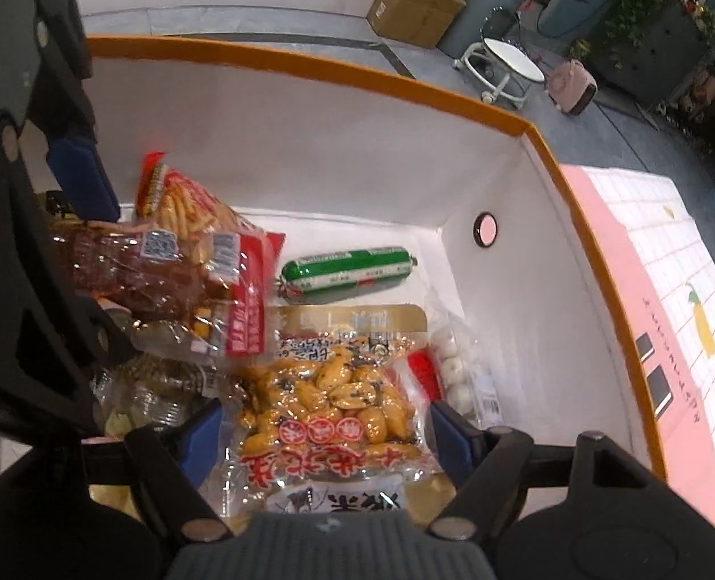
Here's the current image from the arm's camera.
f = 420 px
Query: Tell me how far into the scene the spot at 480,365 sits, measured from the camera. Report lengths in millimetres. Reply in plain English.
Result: It's 238 millimetres away.
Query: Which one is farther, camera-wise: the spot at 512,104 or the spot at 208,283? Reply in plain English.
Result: The spot at 512,104 is more distant.
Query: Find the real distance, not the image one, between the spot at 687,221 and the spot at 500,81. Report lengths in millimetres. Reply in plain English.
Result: Just about 904 millimetres.
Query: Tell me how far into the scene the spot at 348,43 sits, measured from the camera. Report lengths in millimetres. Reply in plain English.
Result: It's 1188 millimetres away.
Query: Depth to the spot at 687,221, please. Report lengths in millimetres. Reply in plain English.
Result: The spot at 687,221 sits about 637 millimetres away.
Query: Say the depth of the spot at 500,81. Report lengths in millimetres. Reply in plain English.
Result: That's 1306 millimetres.
